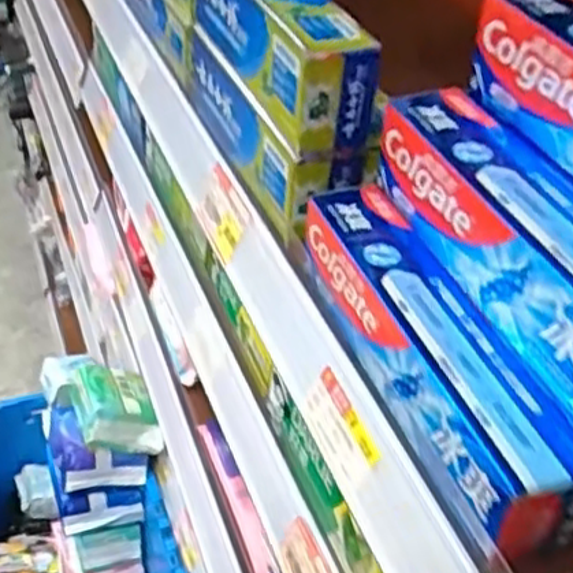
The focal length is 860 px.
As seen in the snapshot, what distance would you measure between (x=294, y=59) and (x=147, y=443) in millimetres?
663

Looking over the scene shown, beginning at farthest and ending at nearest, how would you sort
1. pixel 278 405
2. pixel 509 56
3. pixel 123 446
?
pixel 123 446
pixel 278 405
pixel 509 56

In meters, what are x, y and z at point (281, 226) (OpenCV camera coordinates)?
(-0.004, -0.033, 0.499)

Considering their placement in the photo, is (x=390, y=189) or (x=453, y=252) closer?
(x=453, y=252)

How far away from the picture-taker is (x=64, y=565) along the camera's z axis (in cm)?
107.4

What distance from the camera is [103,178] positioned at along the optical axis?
1.161 m

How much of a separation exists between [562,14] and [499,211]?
0.097 metres

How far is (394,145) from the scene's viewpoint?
0.439 metres

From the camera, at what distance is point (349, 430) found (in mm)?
409

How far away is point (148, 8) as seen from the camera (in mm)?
716

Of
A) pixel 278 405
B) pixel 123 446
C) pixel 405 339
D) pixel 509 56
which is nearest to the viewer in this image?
pixel 405 339

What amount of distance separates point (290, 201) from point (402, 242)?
8.5cm

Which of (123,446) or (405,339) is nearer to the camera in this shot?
(405,339)

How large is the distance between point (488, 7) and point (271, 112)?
0.423 ft

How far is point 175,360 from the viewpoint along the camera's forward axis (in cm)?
89.6

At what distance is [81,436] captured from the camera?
0.998 meters

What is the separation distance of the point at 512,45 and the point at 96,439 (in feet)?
2.378

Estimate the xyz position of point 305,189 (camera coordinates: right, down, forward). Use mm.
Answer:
(9, -51, 483)

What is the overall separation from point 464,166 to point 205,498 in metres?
0.642

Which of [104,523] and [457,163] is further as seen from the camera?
[104,523]

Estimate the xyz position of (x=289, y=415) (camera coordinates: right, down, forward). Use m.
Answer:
(0.001, 0.085, 0.558)

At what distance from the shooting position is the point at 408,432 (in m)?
0.378

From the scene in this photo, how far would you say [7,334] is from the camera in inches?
98.21
